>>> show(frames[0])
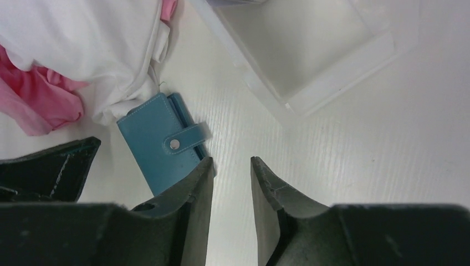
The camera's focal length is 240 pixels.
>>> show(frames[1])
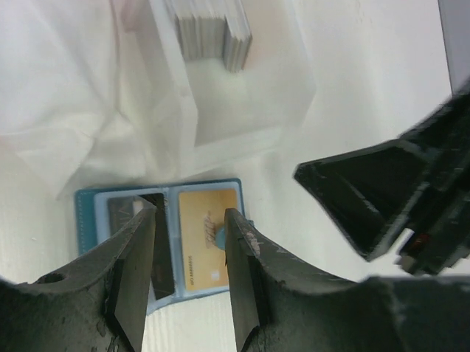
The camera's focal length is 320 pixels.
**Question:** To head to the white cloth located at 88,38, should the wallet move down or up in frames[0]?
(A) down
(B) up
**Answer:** B

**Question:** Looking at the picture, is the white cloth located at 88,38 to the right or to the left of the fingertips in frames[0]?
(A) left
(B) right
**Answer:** A

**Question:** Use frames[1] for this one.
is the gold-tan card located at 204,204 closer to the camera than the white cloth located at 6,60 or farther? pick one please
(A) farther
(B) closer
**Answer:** A

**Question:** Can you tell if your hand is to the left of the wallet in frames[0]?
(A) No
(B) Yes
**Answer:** A

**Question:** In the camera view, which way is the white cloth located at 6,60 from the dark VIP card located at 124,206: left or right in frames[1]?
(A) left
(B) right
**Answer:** A

